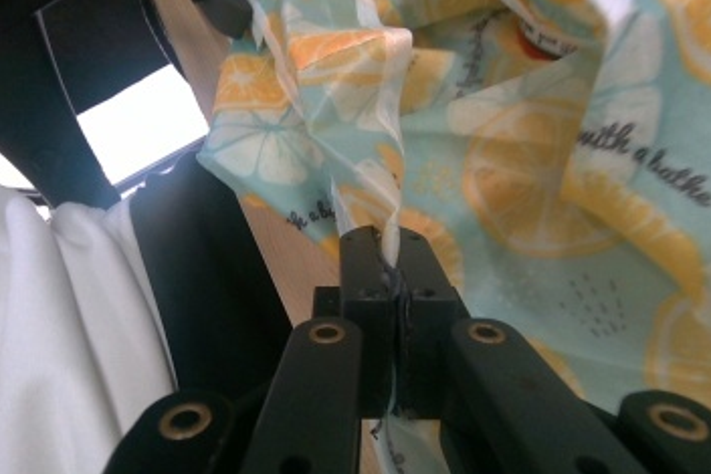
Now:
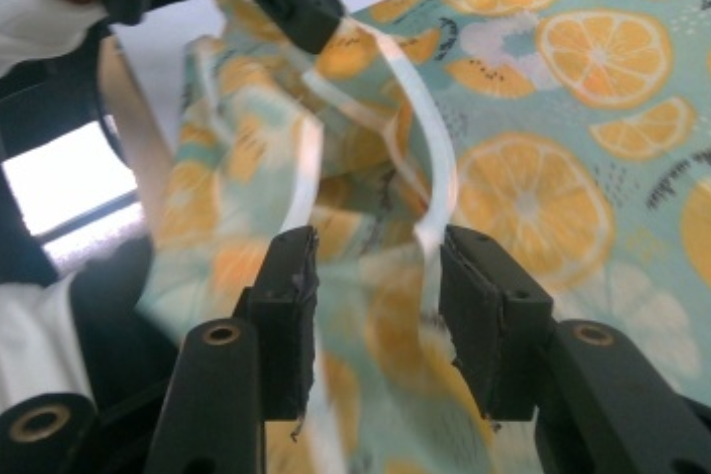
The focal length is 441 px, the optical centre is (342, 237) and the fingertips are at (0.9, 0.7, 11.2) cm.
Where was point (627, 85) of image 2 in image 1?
out of view
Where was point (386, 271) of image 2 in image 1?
[482, 117]
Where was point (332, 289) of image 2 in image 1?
[417, 144]
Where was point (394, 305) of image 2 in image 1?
[495, 155]
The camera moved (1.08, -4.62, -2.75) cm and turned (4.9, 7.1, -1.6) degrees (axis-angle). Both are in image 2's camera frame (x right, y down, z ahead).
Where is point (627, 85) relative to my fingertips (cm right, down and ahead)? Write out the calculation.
Match in image 1: out of view, so can't triangulate
Depth by eye ~ 16.7 cm
Right of the camera = (x - centre x) * depth / focal length = (627 - 342) * 16.7 / 441 = 10.8 cm
Down from the camera = (y - centre y) * depth / focal length = (85 - 237) * 16.7 / 441 = -5.8 cm
From the fingertips = (right, down, depth) - fingertips = (10.8, -5.8, 16.7) - (0.9, 0.7, 11.2) = (9.9, -6.5, 5.5) cm
Between the fingers? no
